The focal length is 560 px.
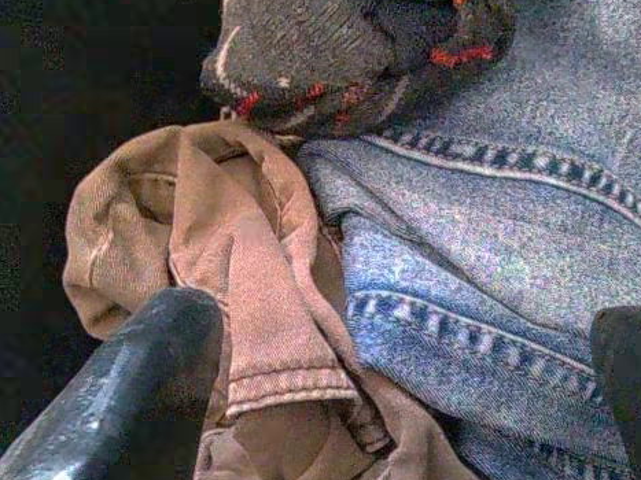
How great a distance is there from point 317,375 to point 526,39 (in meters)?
0.125

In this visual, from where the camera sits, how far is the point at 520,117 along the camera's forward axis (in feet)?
0.549

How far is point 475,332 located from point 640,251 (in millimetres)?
56

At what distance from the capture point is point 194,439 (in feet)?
0.274

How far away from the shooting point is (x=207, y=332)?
0.296 ft

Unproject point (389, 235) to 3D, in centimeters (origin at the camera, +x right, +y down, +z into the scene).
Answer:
(2.0, -0.1, 16.1)

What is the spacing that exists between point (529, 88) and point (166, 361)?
0.142 metres

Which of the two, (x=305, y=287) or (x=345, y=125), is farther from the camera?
(x=345, y=125)

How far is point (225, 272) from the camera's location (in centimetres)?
15.1

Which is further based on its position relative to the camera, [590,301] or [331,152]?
[331,152]

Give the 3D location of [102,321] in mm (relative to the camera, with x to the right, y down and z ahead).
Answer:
(-61, 23, 160)

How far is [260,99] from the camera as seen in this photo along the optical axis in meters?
0.164

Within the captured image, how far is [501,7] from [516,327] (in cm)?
8.6

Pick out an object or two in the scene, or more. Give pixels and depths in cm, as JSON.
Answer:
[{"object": "tan garment", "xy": [254, 338], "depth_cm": 13.8}]

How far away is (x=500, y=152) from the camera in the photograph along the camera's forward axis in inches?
6.49

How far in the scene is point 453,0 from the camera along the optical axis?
0.483ft

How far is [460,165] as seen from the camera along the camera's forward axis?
16.6 cm
